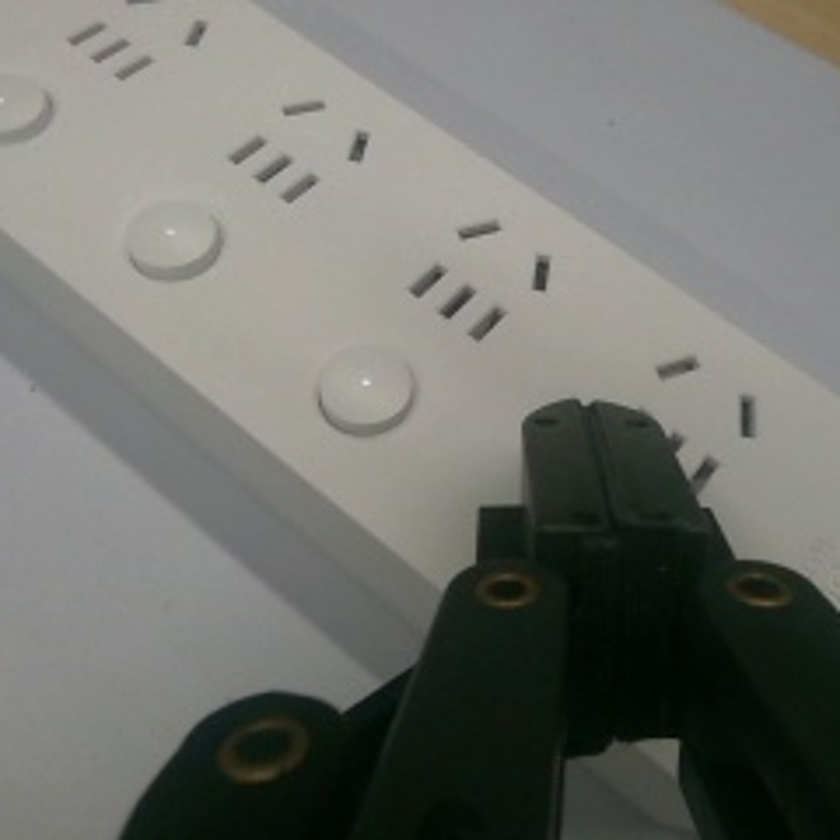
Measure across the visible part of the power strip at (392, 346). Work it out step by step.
Actual span ≈ 7.1 cm
Edges: (281, 509), (508, 176)
Apparent span = √((508 − 281)² + (509 − 176)²) = 403 px
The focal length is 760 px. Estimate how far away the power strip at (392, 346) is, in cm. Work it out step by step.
Depth = focal length × actual span ÷ apparent span = 760 × 7.1 ÷ 403 = 13.4 cm
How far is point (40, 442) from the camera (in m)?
0.14
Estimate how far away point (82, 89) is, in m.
0.13
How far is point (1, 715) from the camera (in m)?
0.12
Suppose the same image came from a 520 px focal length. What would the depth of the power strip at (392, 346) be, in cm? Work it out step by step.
Depth = focal length × actual span ÷ apparent span = 520 × 7.1 ÷ 403 = 9.2 cm
